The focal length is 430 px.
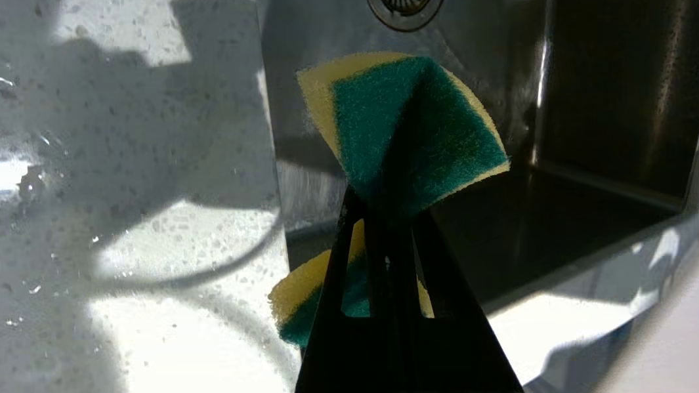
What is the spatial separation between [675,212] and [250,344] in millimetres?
511

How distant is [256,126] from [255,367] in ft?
0.443

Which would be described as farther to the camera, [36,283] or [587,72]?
[587,72]

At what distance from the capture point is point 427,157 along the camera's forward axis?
97mm

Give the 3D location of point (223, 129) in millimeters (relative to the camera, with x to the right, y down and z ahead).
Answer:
(-59, -31, 199)

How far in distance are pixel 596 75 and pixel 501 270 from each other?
316 mm

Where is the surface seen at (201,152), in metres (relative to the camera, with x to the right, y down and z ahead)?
(-0.068, -0.020, 0.196)

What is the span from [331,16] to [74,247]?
1.140 feet

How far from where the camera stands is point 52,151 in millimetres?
168

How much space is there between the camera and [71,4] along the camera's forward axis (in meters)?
0.159

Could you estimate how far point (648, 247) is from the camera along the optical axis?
44.9 centimetres

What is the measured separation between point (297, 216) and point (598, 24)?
440mm

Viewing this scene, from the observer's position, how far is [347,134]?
0.099m

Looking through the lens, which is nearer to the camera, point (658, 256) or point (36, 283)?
point (36, 283)

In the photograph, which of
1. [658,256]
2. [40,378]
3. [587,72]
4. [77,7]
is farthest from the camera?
[587,72]

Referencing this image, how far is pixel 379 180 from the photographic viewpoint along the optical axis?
0.100 m

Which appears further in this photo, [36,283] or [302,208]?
[302,208]

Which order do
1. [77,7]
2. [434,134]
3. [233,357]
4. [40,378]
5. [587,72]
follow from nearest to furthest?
[434,134]
[77,7]
[40,378]
[233,357]
[587,72]

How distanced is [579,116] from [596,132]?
0.030m

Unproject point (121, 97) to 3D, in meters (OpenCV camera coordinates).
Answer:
(-0.095, -0.041, 0.175)

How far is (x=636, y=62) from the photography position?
1.668ft

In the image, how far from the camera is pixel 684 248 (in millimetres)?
492

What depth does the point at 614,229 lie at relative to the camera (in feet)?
1.536
